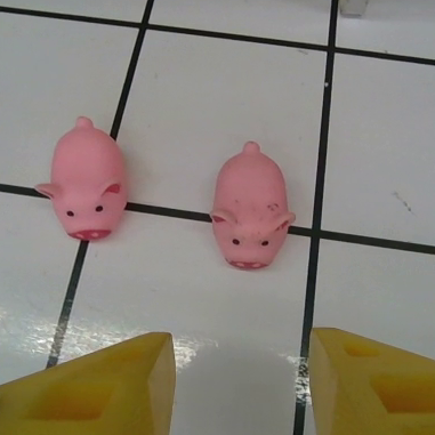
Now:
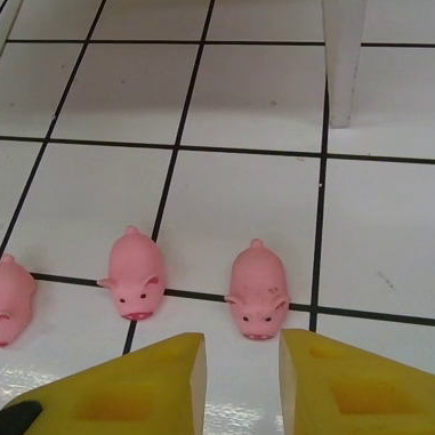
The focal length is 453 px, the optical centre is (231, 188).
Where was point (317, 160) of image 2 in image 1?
[324, 54]
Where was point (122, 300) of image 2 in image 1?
[70, 213]
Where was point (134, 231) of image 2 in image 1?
[87, 124]
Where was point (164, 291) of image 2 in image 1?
[127, 205]
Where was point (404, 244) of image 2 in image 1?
[426, 161]
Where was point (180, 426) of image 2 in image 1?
on the gripper
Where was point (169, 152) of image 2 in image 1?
[134, 31]
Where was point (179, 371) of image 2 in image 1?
on the gripper
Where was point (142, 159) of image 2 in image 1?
[97, 37]
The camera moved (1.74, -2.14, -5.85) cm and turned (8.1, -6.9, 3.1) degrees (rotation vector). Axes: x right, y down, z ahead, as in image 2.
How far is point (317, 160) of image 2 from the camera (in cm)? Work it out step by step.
Same point in image 1: (324, 54)
Lens distortion: small
With the camera's turn undone = (324, 54) rotated by (-8.1, 6.9, -3.1) degrees = (373, 112)
Disparity in x = 373 - 317 = 56 px
Pixels from centre = 373 - 231 = 142 px
Depth = (focal length * move right - pixels from centre * move ahead) / disparity = (453 * 1.74 - 142 * (-5.85)) / 56 = (788.22 - (-830.7)) / 56 = 1618.92 / 56 = 28.9 cm
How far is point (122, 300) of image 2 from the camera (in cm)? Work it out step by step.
Same point in image 1: (70, 213)
Lens distortion: small
With the camera's turn undone = (70, 213) rotated by (-8.1, 6.9, -3.1) degrees = (130, 283)
Disparity in y = 283 - 300 = -17 px
Pixels from centre = 283 - 188 = 95 px
Depth = (focal length * move down - pixels from centre * move ahead) / disparity = (453 * (-2.14) - 95 * (-5.85)) / (-17) = (-969.42 - (-555.75)) / (-17) = -413.67 / (-17) = 24.3 cm
